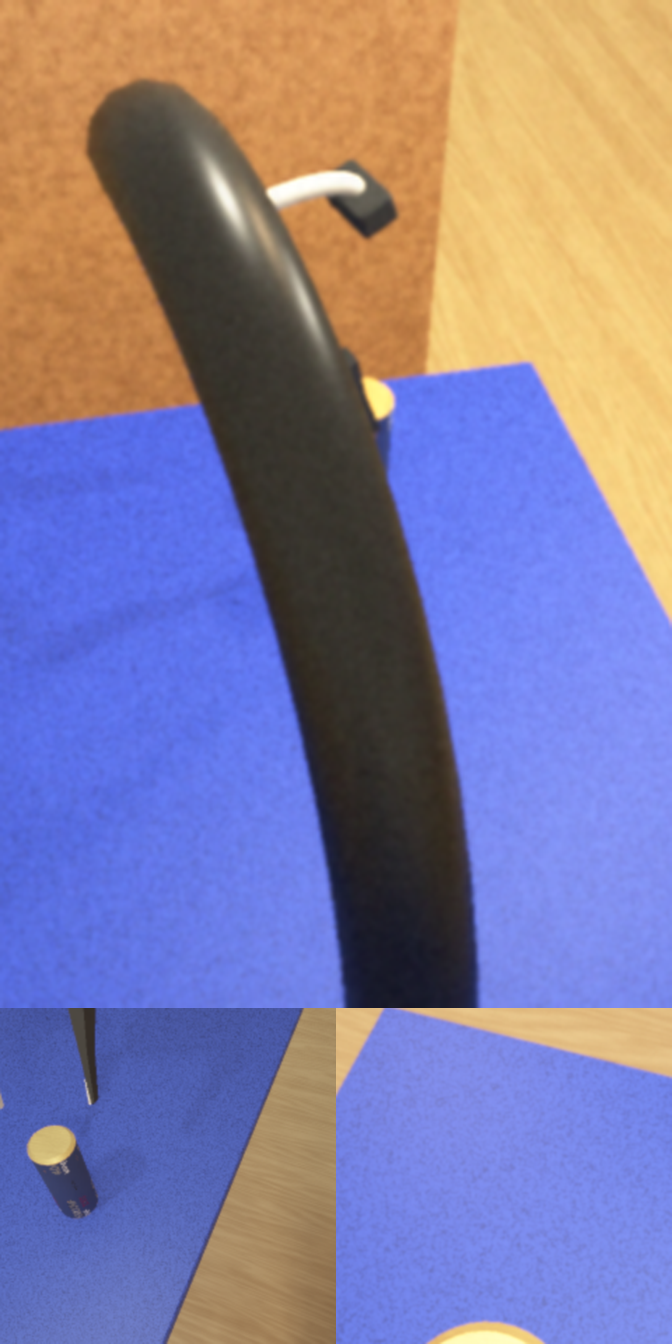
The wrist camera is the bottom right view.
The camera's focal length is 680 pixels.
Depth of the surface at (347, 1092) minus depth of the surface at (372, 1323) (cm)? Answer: Roughly 6.8 centimeters farther from the camera.
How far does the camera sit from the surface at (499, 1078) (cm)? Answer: About 40.0 centimeters from the camera.
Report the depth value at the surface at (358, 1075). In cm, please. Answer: 41.3 centimeters, roughly.
